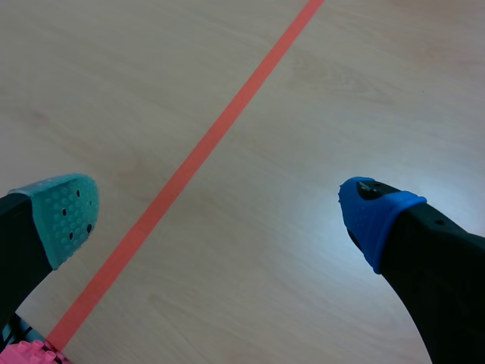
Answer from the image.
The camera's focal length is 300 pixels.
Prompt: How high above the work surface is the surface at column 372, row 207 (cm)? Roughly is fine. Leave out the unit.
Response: 21

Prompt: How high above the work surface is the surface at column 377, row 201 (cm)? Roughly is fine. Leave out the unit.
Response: 21

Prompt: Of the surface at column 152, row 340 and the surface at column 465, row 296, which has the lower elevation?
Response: surface at column 152, row 340

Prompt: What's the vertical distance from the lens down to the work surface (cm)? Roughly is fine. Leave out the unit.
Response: 30

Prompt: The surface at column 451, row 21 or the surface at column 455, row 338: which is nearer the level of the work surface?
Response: surface at column 451, row 21

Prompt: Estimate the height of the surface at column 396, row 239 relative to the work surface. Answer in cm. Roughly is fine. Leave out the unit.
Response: 21

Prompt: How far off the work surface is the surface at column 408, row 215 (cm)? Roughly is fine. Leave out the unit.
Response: 22

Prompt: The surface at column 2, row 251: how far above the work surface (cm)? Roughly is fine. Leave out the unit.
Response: 22

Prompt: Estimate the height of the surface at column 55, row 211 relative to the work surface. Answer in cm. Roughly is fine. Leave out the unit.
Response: 21

